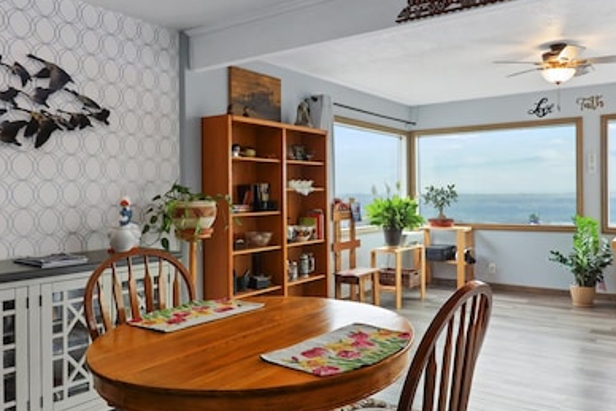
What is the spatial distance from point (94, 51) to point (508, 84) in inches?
154

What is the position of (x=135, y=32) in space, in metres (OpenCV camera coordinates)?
(-1.10, -1.12, 3.42)

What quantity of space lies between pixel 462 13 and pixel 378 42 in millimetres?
1355

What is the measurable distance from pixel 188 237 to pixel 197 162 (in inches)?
29.6

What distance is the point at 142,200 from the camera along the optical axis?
3.48 meters

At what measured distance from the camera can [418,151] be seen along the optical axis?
6555mm

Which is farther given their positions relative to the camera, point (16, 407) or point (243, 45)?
point (243, 45)

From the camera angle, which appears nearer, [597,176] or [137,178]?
[137,178]

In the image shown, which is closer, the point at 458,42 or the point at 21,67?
the point at 21,67

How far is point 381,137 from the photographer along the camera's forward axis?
615 centimetres

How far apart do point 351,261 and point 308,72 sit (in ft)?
6.31

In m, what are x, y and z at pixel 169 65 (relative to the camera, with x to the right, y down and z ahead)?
(-0.94, -0.97, 3.62)

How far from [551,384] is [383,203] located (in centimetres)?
267

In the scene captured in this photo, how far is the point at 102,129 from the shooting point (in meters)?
3.27

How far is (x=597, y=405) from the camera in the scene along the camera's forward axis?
2.64 m

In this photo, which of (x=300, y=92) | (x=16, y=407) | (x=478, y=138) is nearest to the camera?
(x=16, y=407)

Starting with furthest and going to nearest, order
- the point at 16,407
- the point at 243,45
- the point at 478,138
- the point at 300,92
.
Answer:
the point at 478,138
the point at 300,92
the point at 243,45
the point at 16,407

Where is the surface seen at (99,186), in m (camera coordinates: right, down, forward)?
(-1.26, -0.12, 3.27)

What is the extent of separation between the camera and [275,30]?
10.3 feet

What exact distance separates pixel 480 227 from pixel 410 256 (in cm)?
96

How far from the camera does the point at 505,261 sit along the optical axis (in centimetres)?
579

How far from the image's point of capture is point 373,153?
6010 mm

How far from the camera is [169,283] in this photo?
301cm
